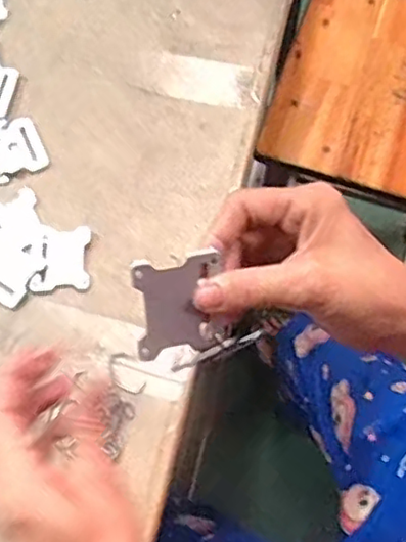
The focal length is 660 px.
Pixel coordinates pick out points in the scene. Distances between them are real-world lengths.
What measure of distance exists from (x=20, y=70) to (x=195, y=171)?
18.7 cm

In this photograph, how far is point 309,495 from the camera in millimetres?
1203

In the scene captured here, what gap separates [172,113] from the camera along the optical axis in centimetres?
56.5

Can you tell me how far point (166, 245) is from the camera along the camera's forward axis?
1.710 feet

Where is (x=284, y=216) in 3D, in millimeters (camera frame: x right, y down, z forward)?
(40, -27, 325)

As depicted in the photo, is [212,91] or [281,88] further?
[281,88]

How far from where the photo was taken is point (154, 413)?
479mm

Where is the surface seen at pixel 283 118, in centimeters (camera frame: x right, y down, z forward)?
(9.4, -17.8, 75.4)

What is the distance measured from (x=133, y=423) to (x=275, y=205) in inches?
8.70

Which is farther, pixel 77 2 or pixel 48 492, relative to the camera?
pixel 77 2

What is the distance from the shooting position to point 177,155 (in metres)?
0.549

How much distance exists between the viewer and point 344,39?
2.621ft

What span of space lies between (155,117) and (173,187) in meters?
0.070

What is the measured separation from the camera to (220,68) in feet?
1.923

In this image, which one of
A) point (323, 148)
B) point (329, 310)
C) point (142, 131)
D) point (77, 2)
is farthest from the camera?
point (323, 148)

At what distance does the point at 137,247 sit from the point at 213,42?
219 mm

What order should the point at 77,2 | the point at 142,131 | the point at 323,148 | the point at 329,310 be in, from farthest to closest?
the point at 323,148 → the point at 77,2 → the point at 142,131 → the point at 329,310

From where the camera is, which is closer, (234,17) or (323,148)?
(234,17)

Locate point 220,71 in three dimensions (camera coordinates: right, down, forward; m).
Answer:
(0.015, -0.180, 0.583)

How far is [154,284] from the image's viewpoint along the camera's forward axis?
315 mm

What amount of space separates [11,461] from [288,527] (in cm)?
97.9

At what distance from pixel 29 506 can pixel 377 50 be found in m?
0.674

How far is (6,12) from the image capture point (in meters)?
0.605
